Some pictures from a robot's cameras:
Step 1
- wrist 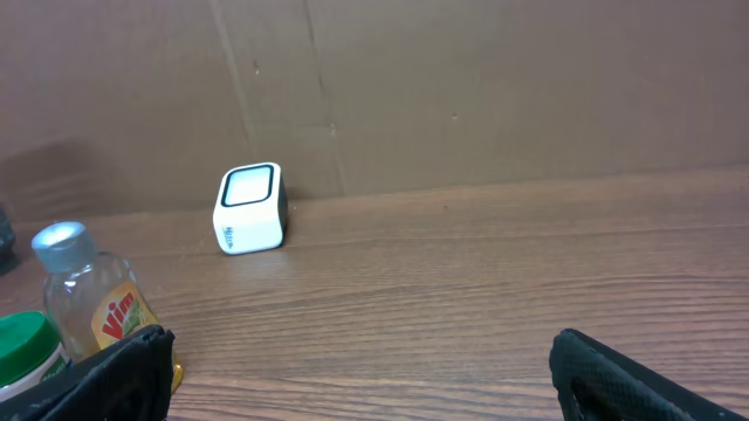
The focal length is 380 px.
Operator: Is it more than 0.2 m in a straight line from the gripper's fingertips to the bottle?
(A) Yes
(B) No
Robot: A
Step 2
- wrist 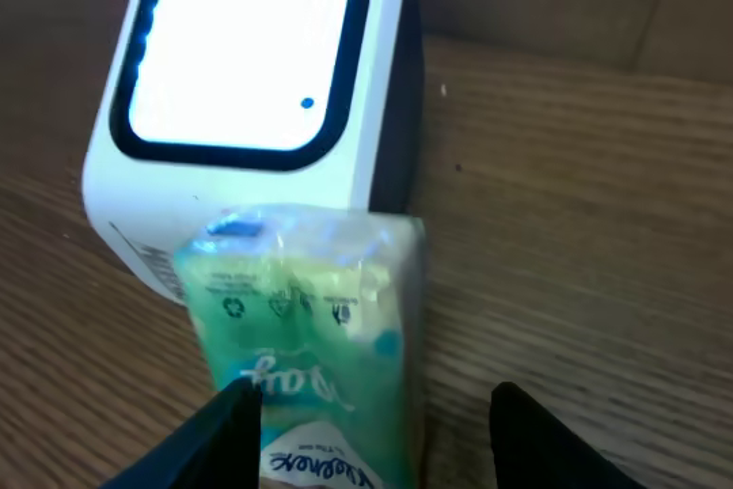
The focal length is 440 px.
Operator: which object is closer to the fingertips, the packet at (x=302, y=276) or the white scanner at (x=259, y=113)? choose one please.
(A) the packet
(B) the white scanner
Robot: A
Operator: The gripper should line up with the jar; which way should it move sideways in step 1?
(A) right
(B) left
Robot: B
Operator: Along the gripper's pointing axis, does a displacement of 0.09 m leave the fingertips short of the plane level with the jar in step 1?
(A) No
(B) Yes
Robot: B
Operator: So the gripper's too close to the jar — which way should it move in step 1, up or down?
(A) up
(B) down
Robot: A
